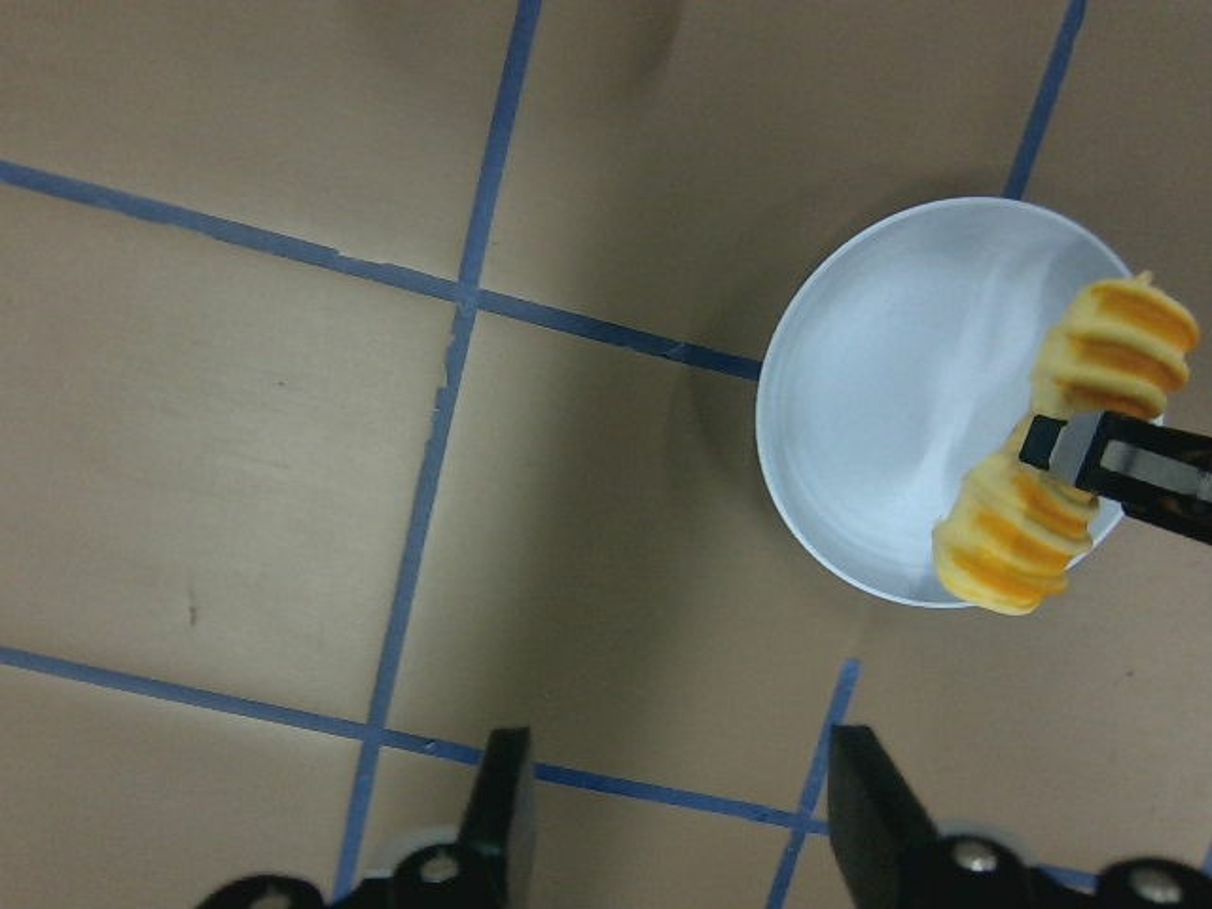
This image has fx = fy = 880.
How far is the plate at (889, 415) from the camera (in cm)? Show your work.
Actual size ~ 19.6 cm
Edge pixels: (822, 562), (1004, 200)
Size in the image = sqrt((1004 - 822)**2 + (562 - 200)**2) = 405 px
Distance from the camera = focal length * actual size / size in the image = 880 * 19.6 / 405 = 42.6 cm
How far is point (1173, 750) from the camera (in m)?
0.472
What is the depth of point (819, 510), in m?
0.456
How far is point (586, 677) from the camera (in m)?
0.473
